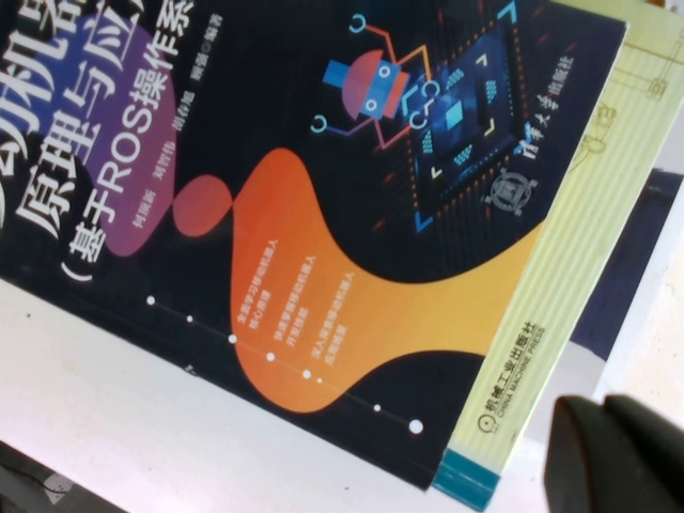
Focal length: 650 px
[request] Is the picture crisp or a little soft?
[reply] A little soft
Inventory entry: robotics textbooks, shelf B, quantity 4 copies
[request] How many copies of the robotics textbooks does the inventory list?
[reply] The inventory lists 4 copies.
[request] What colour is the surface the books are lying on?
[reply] White
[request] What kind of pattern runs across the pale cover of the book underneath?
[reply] Thin parallel stripes
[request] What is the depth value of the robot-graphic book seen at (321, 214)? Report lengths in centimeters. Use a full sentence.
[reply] The robot-graphic book seen at (321, 214) is at a depth of 24.1 centimeters.
